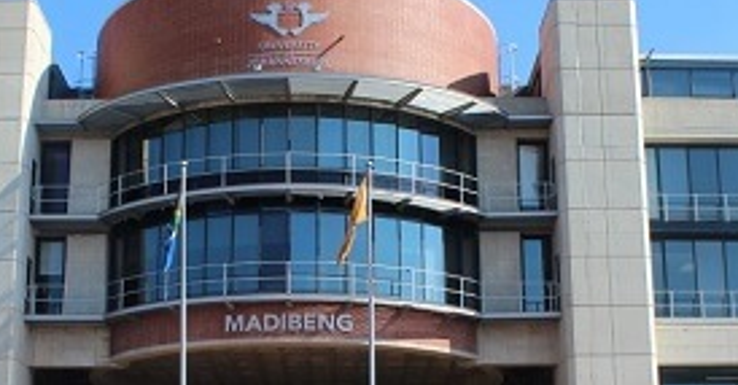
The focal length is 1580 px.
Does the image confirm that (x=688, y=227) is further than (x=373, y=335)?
Yes

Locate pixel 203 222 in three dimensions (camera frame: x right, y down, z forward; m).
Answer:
(-4.50, 0.80, 42.91)

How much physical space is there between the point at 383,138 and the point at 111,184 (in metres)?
8.09

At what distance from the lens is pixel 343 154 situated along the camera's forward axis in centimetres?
4303

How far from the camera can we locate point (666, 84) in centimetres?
4931

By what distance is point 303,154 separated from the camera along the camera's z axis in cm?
4275

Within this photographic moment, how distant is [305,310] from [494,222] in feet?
22.5

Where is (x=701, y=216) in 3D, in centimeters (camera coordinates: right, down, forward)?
(968, 71, 4638)

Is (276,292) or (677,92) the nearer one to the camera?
(276,292)

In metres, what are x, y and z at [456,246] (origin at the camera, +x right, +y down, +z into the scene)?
(2.47, 1.52, 44.88)

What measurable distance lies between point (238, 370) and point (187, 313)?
5.07 m

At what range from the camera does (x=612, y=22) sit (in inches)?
1805

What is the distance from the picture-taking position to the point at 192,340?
41.8 metres

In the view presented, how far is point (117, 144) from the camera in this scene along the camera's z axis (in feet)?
151

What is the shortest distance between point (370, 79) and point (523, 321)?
27.1 ft

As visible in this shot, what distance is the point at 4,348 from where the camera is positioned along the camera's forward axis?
4325 cm

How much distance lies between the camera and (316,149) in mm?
42886

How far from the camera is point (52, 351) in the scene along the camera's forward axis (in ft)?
145

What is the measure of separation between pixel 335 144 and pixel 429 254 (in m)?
4.05

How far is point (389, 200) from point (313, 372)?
7.11m
